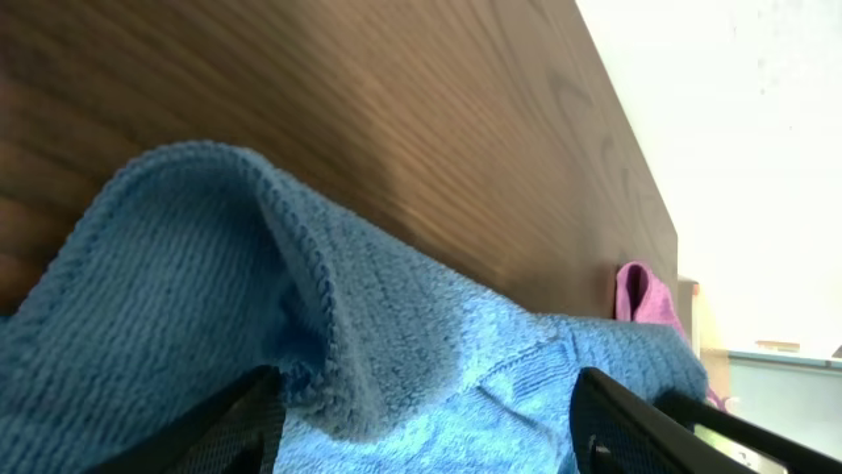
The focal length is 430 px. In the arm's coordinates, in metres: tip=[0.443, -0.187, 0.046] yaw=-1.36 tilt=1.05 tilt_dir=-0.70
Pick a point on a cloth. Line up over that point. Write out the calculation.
Cloth: pixel (220, 275)
Where the gripper would land: (372, 380)
Gap right in the picture ≈ -0.029 m
Gap up in the picture ≈ 0.025 m
Picture right, in the arm's axes = (cos(yaw), sin(yaw)) = (cos(-1.36), sin(-1.36)) = (0.209, -0.978)
Picture up, in the arm's axes = (-sin(yaw), cos(yaw)) = (0.978, 0.209)
Move = gap right × picture right + gap up × picture up = -0.029 × (0.209, -0.978) + 0.025 × (0.978, 0.209) = (0.018, 0.034) m
New position = tip + move = (0.443, -0.187) + (0.018, 0.034) = (0.461, -0.153) m
Length of the move = √(0.018² + 0.034²) = 0.038 m
Already lined up (within 0.02 m)? 0.038 ≥ 0.02, so no
